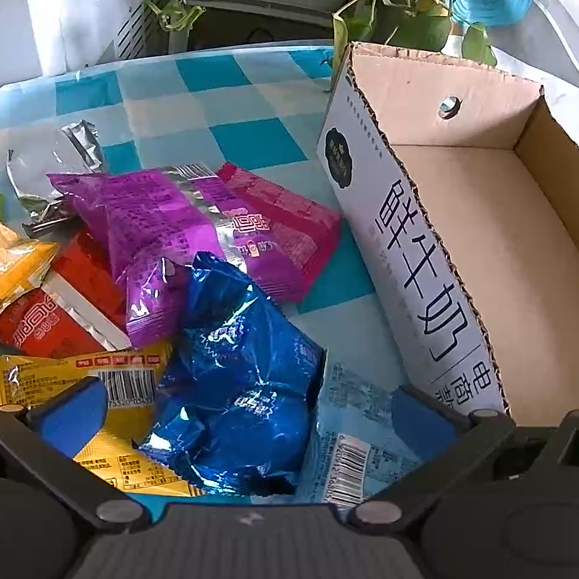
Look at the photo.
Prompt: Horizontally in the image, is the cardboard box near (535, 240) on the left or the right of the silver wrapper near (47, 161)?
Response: right

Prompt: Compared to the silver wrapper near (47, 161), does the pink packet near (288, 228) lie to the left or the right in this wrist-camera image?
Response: right

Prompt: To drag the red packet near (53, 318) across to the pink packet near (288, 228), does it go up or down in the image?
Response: up

